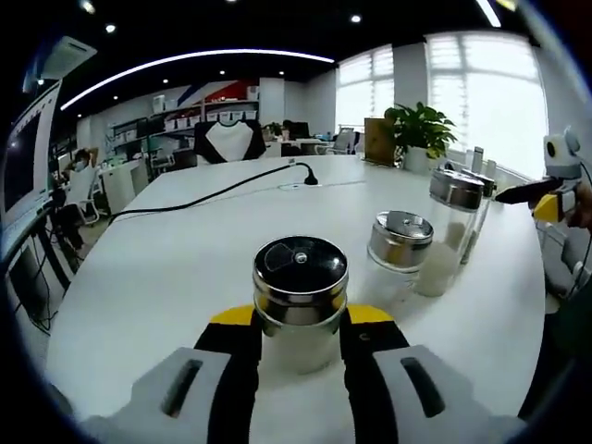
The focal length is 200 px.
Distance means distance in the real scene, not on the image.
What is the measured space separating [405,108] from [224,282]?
104.3 cm

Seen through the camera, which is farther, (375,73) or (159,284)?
(375,73)

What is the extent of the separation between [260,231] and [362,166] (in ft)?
2.222

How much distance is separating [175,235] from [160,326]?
0.580 ft

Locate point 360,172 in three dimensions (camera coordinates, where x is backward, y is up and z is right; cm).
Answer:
(-69.1, 17.6, 21.7)

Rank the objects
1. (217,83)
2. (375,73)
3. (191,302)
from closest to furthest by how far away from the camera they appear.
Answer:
(191,302) < (375,73) < (217,83)

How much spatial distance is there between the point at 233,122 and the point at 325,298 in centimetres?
129.0

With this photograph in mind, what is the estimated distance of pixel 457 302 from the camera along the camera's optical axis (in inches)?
5.60

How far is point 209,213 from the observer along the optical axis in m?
0.342

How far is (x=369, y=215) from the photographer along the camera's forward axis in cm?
33.9

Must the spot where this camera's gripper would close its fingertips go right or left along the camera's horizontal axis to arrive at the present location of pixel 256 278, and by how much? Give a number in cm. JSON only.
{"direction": "left", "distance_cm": 1.7}

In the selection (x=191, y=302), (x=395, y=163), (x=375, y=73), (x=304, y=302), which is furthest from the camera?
(x=375, y=73)

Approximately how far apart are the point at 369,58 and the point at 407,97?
1287 millimetres

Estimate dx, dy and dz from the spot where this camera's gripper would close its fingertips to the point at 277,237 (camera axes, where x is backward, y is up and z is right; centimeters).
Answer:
(-14.4, 2.6, -3.1)

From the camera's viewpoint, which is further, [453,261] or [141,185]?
[141,185]

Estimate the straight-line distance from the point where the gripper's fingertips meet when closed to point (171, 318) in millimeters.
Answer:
122

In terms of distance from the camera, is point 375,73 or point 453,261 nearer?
point 453,261

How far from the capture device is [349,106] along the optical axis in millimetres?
3394

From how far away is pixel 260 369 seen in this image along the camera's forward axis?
0.103 metres

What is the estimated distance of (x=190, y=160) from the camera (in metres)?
3.959

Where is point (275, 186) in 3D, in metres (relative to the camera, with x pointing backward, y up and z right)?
(-0.489, 0.085, -0.069)

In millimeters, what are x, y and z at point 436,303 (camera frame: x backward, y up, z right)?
(-148, -85, 135)

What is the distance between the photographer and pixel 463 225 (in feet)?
0.399

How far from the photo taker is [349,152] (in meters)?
2.553

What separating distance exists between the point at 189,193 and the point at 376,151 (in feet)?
2.880

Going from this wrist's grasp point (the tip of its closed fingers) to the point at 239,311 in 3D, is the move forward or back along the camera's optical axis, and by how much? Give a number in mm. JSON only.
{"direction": "back", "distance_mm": 30}

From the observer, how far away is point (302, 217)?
32.8 cm
